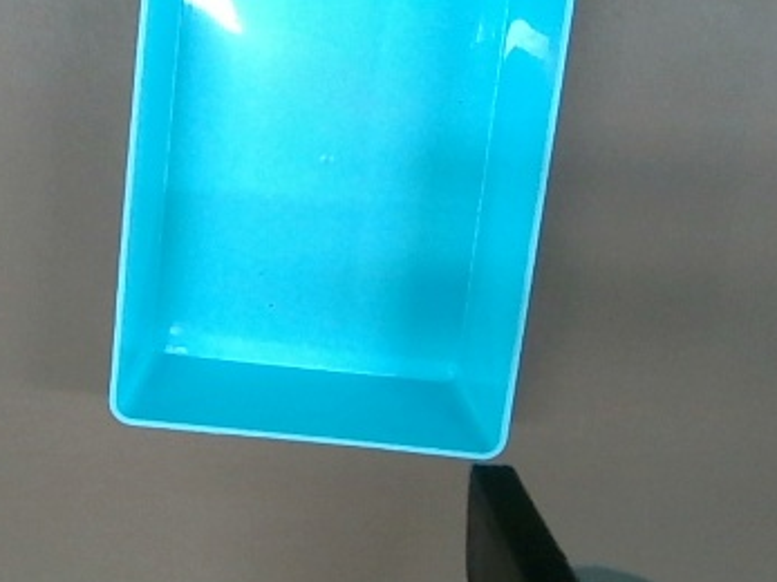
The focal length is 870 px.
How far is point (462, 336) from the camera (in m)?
0.616
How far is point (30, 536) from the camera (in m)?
0.646
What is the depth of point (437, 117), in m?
0.597
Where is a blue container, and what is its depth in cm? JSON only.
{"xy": [352, 54], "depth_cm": 59.1}
